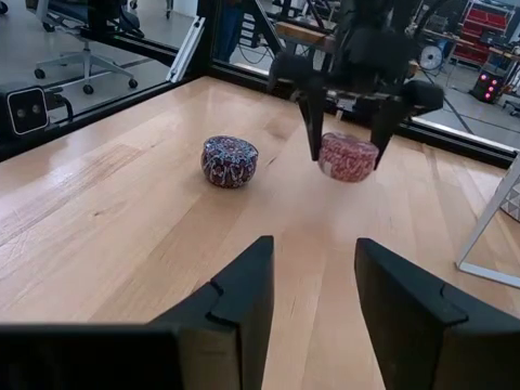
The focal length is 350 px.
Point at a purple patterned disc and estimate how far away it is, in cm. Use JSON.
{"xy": [230, 155], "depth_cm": 37.2}
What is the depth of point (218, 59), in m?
0.742
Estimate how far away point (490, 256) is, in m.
0.403
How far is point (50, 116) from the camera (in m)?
0.408
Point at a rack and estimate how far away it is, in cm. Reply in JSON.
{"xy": [488, 16], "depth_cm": 386.3}
